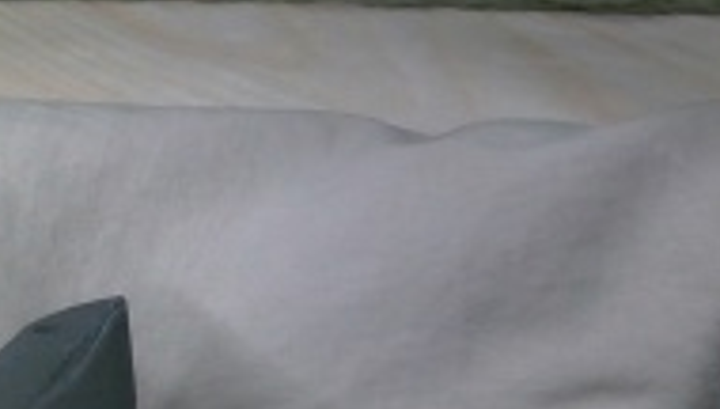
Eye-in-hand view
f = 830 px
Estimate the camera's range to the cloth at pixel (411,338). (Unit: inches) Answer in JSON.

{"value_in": 4.4}

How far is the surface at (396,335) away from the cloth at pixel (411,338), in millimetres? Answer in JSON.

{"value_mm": 2}

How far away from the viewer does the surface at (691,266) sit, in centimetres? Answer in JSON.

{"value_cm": 11.4}

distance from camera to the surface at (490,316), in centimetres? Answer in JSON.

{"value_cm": 11.3}

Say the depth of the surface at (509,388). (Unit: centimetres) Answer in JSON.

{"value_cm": 10.8}

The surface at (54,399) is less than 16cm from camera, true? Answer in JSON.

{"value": true}

